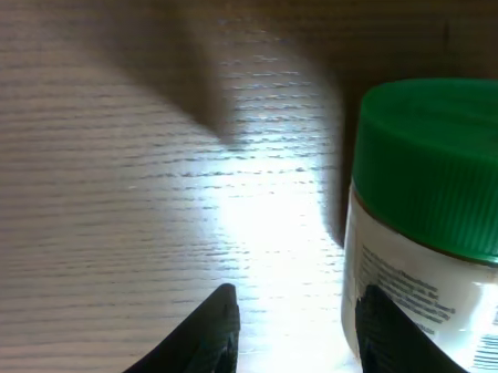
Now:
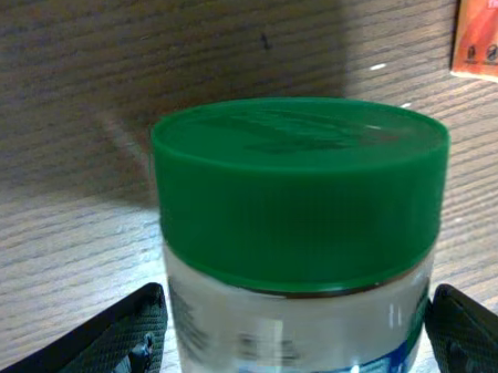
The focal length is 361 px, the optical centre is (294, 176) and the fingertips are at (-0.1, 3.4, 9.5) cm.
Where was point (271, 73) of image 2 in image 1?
[441, 62]
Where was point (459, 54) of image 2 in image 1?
out of view
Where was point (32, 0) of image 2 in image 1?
out of view
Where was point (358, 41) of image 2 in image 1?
out of view
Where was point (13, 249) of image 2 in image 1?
[169, 164]
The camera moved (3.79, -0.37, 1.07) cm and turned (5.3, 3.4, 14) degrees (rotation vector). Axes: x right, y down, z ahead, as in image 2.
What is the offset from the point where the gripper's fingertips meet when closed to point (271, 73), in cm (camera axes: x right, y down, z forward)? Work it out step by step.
Same point in image 1: (441, 62)
Lens distortion: small
Without the rotation = (441, 62) rotated by (-5.3, -3.4, -14) degrees = (387, 71)
Disparity in x = 387 - 271 = 116 px
Pixels from centre = 387 - 294 = 93 px
Depth = (focal length * move right - pixels from centre * move ahead) / disparity = (361 * 3.79 - 93 * 1.07) / 116 = (1368.19 - 99.51) / 116 = 1268.68 / 116 = 10.9 cm
Right of the camera = (x - centre x) * depth / focal length = (271 - 294) * 10.9 / 361 = -0.7 cm
Down from the camera = (y - centre y) * depth / focal length = (73 - 176) * 10.9 / 361 = -3.1 cm
From the fingertips = (right, down, depth) - fingertips = (-0.7, -3.1, 10.9) - (-0.1, 3.4, 9.5) = (-0.6, -6.5, 1.4) cm
Between the fingers? no
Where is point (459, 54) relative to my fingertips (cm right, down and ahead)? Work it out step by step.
Same point in image 1: out of view, so can't triangulate
Estimated depth: about 11.7 cm
Right of the camera = (x - centre x) * depth / focal length = (459 - 294) * 11.7 / 361 = 5.3 cm
Down from the camera = (y - centre y) * depth / focal length = (54 - 176) * 11.7 / 361 = -4.0 cm
From the fingertips = (right, down, depth) - fingertips = (5.3, -4.0, 11.7) - (-0.1, 3.4, 9.5) = (5.4, -7.4, 2.2) cm
Between the fingers? no
